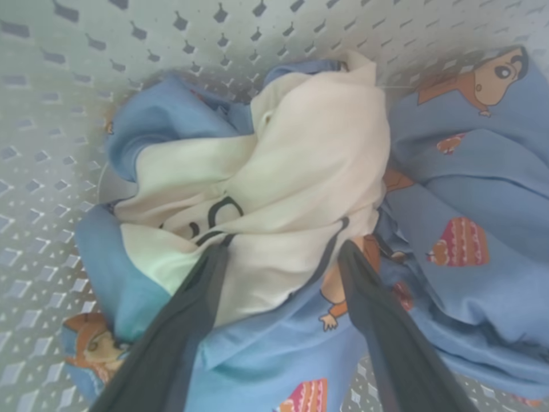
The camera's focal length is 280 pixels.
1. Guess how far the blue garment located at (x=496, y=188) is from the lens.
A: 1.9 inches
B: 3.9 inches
B: 3.9 inches
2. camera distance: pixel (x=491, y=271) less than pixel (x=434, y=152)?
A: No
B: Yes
B: Yes
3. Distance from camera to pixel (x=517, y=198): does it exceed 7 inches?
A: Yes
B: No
B: No
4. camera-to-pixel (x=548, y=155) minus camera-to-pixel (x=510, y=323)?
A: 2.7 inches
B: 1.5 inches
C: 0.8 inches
C: 0.8 inches
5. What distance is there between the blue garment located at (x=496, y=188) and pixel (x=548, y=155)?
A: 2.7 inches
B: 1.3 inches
B: 1.3 inches
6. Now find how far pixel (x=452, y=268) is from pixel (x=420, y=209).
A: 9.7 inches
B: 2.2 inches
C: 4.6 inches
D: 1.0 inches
D: 1.0 inches
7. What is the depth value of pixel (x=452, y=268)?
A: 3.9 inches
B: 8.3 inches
A: 3.9 inches
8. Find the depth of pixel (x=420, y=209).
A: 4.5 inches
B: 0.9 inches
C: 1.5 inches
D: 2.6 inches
A: 4.5 inches
